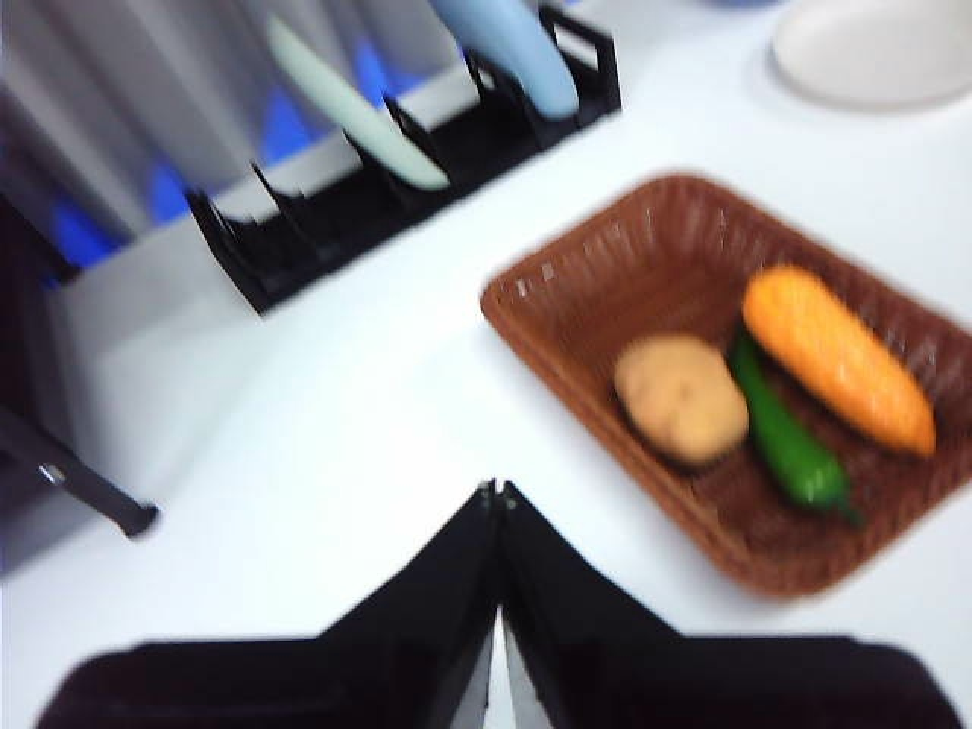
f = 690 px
How distant is the potato at [676, 388] from the black rack at [271, 257]?
Answer: Approximately 429 millimetres.
narrower than 100 millimetres, the potato at [676, 388]?
Answer: Yes.
Do you think the black rack at [271, 257] or the potato at [676, 388] is closer to the camera?
Answer: The potato.
